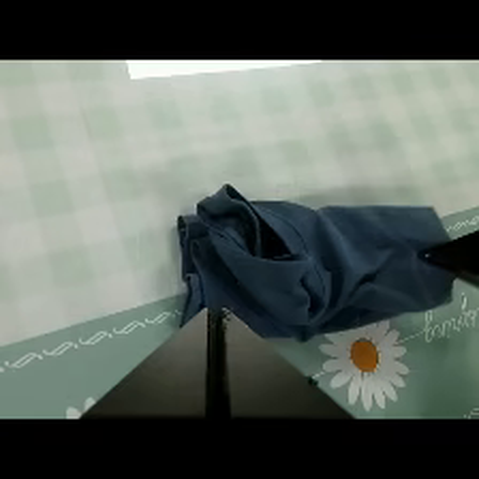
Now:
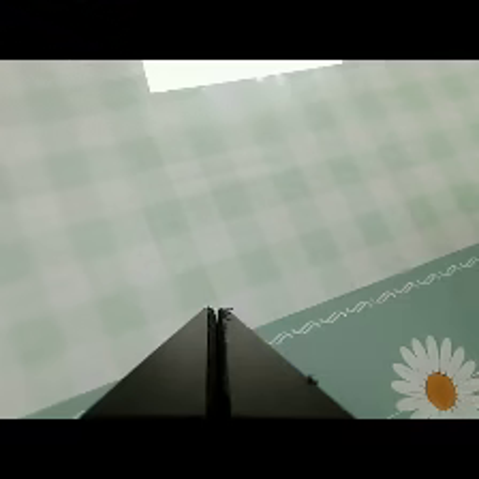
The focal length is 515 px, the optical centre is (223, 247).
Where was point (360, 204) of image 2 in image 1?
[303, 182]
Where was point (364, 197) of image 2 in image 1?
[308, 177]
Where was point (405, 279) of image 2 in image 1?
hidden
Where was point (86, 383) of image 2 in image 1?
[35, 328]
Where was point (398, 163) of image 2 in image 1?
[342, 148]
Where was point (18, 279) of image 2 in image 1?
out of view
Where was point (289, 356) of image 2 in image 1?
hidden
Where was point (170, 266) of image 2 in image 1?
[120, 227]
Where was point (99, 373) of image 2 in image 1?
[47, 319]
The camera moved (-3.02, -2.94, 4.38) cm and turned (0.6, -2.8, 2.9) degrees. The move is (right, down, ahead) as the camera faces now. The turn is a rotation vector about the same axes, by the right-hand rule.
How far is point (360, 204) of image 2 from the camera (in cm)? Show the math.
Match in image 1: (303, 182)
Lens distortion: small
Without the rotation = (303, 182) rotated by (-0.6, 2.8, -2.9) degrees = (326, 182)
Disparity in x = 326 - 360 = -34 px
Pixels from centre = 326 - 223 = 103 px
Depth = (focal length · move right - pixels from centre · move ahead) / disparity = (515 · (-3.02) - 103 · 4.38) / (-34) = (-1555.3 - 451.14) / (-34) = -2006.44 / (-34) = 59.0 cm
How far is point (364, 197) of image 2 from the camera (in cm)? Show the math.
Match in image 1: (308, 177)
Lens distortion: small
Without the rotation = (308, 177) rotated by (-0.6, 2.8, -2.9) degrees = (330, 177)
Disparity in x = 330 - 364 = -34 px
Pixels from centre = 330 - 223 = 107 px
Depth = (focal length · move right - pixels from centre · move ahead) / disparity = (515 · (-3.02) - 107 · 4.38) / (-34) = (-1555.3 - 468.66) / (-34) = -2023.96 / (-34) = 59.5 cm
